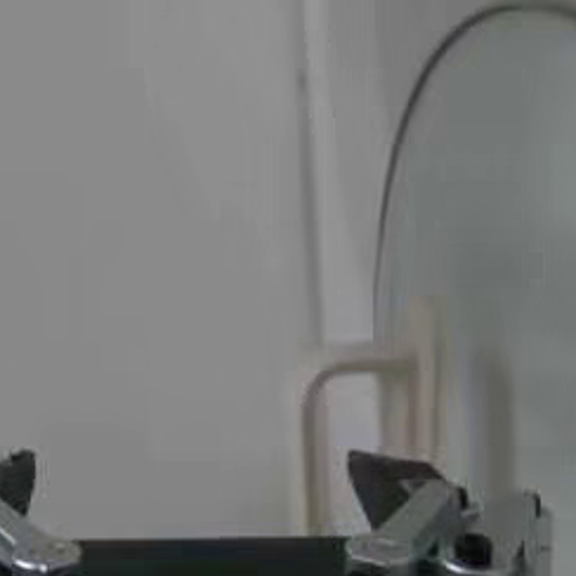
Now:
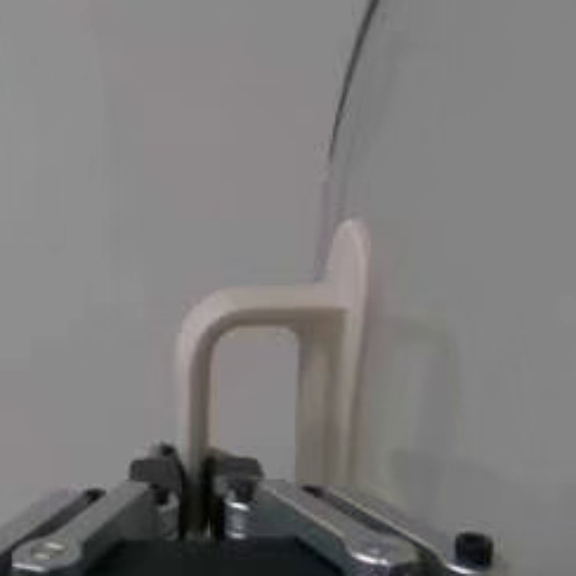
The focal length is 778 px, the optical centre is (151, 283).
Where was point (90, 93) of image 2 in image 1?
out of view
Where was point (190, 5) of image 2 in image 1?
out of view
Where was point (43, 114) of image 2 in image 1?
out of view
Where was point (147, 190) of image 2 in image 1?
out of view
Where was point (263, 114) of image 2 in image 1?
out of view
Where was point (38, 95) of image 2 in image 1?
out of view
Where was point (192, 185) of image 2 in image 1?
out of view
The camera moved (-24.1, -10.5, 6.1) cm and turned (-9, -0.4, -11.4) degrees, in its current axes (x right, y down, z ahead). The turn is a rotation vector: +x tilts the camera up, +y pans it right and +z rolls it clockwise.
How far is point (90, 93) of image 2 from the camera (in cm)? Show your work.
In image 1: out of view, so can't triangulate
Depth by eye ≈ 49.1 cm
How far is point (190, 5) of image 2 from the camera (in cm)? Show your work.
In image 1: out of view, so can't triangulate
Depth by eye ≈ 47.4 cm
